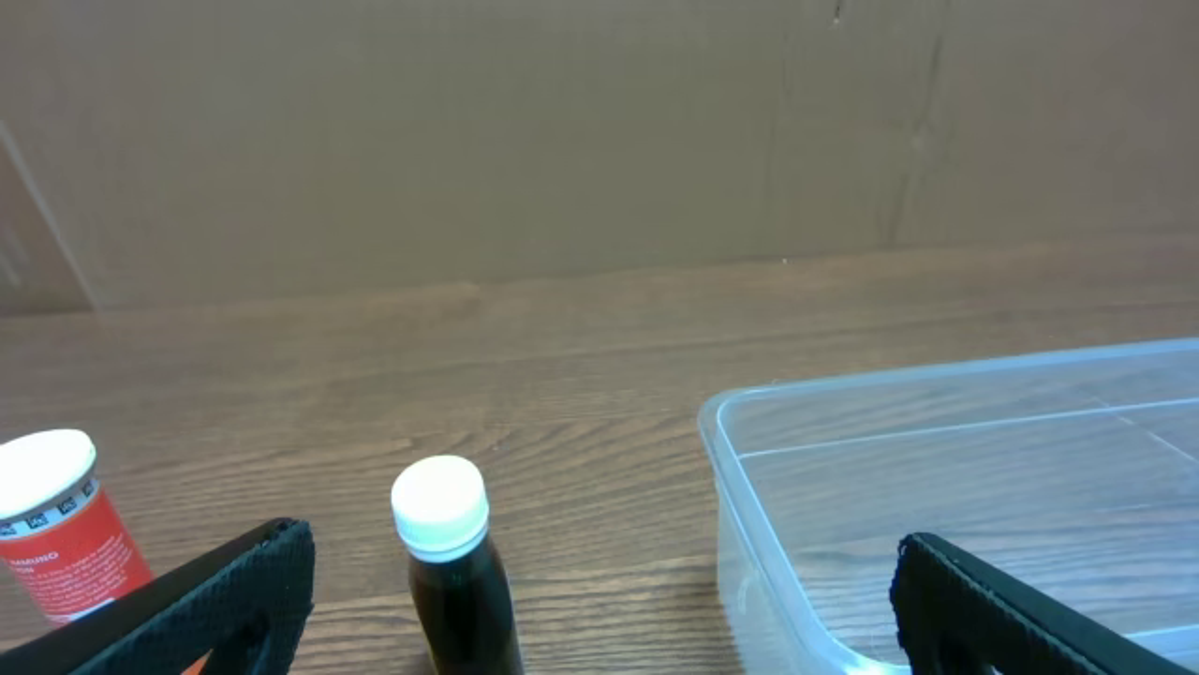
Q1. Would you say the white cap seen at (439, 494) is wider than 60 mm?
A1. no

